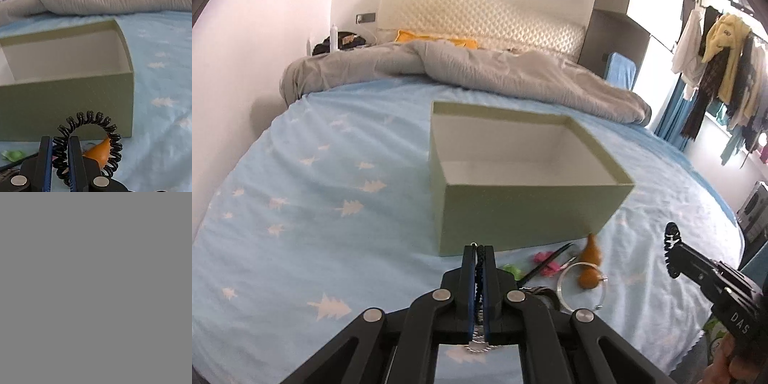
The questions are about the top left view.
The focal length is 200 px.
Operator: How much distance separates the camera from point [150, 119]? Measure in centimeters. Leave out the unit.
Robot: 29.3
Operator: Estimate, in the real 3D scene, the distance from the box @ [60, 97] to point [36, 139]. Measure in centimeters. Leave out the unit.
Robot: 9.0
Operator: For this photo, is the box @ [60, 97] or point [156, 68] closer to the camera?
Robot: box @ [60, 97]
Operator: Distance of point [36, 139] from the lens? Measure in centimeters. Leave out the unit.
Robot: 27.7
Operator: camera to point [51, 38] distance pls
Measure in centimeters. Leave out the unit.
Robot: 35.7
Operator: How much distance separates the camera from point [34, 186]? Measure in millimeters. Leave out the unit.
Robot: 71
